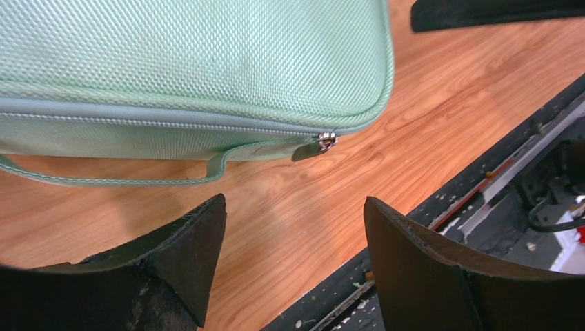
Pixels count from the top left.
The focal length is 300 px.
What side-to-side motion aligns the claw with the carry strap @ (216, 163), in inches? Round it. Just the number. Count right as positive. -2
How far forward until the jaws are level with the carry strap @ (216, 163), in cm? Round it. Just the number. 4
